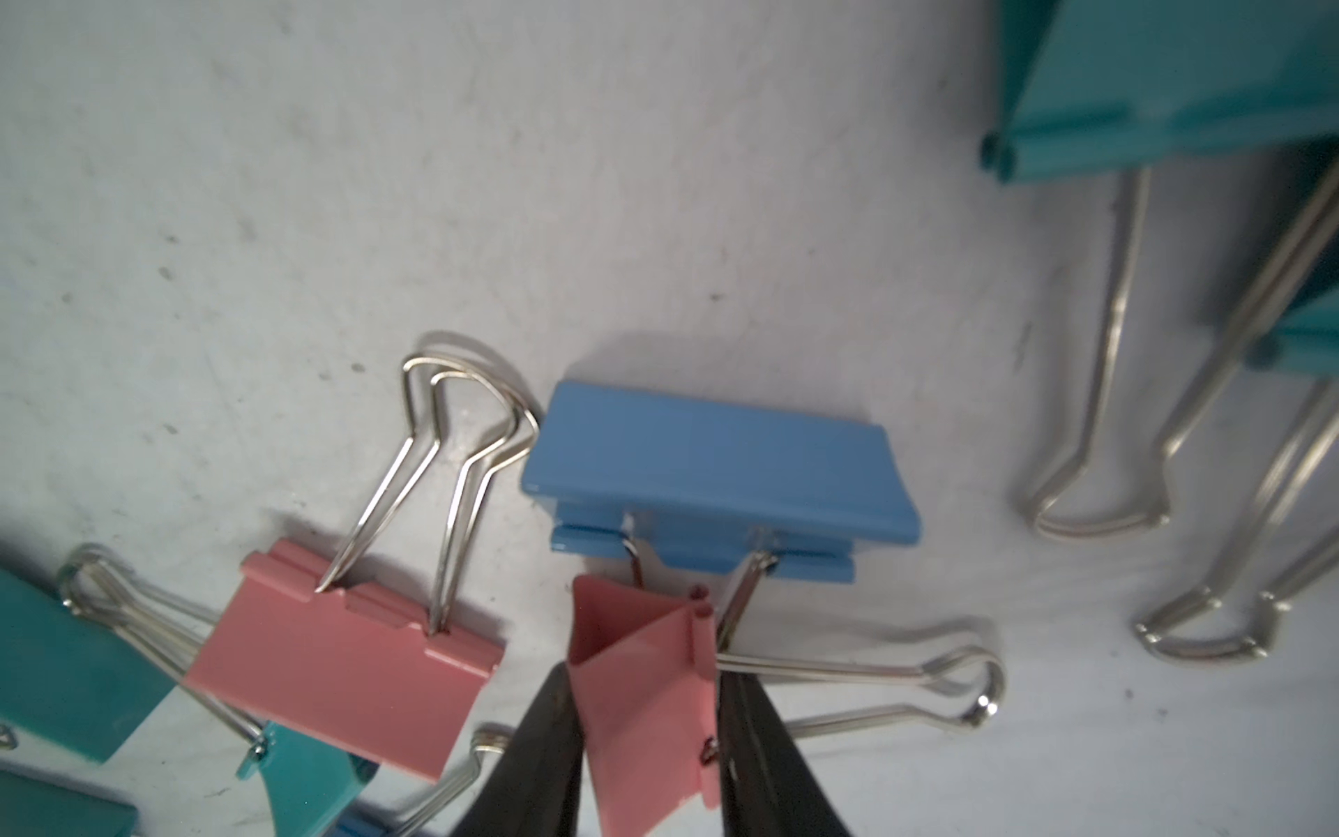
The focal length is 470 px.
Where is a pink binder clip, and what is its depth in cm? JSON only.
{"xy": [636, 653], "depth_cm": 7.8}
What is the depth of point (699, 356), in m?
0.070
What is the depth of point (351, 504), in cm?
8.8
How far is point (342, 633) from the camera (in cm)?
9.0
